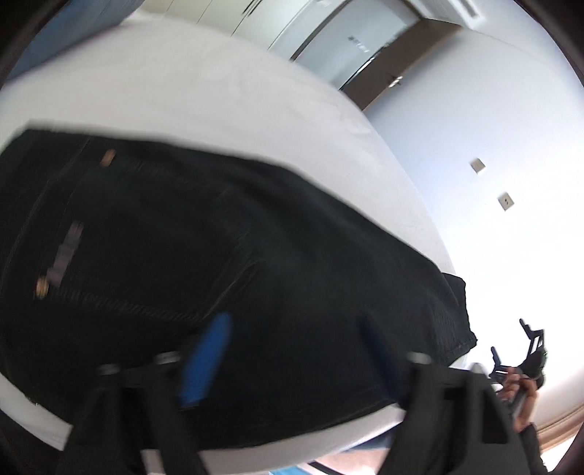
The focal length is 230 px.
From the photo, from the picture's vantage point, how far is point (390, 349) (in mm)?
80

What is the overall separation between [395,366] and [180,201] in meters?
0.189

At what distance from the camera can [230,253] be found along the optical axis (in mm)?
170

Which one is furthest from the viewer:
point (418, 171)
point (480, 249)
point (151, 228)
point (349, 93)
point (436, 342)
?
point (349, 93)

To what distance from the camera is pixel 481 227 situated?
99.3 cm

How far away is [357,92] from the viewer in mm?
1977

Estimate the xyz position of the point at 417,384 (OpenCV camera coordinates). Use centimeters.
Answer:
(4.6, 4.7, 6.0)

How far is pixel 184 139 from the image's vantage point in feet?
0.720

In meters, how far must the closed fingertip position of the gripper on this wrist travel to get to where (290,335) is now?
0.043

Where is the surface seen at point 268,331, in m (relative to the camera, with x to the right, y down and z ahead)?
(-0.016, 0.057, 0.156)

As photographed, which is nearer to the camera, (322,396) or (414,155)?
(322,396)

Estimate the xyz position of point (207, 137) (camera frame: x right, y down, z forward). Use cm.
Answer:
(-10.5, -14.5, 24.3)

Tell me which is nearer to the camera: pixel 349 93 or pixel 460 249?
pixel 460 249

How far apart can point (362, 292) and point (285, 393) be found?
5.34 inches

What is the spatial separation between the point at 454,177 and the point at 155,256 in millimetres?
1677

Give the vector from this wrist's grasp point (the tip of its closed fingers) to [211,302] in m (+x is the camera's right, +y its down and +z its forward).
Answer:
(-0.053, -0.001, 0.013)

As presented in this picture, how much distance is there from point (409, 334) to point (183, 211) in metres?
0.283

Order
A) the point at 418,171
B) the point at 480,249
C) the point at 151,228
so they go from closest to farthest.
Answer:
the point at 151,228 < the point at 480,249 < the point at 418,171

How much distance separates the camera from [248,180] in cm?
22.8

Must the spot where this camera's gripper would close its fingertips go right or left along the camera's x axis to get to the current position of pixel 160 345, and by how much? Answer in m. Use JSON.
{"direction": "left", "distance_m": 0.077}

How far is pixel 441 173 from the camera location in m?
1.256

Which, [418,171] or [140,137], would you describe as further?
[418,171]

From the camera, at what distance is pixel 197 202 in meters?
0.180

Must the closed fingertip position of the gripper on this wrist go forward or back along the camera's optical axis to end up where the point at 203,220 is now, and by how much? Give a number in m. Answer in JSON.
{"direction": "forward", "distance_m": 0.043}

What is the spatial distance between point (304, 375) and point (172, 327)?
10.1 cm

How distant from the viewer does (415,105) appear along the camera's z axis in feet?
4.742

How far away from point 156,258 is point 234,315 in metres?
0.069
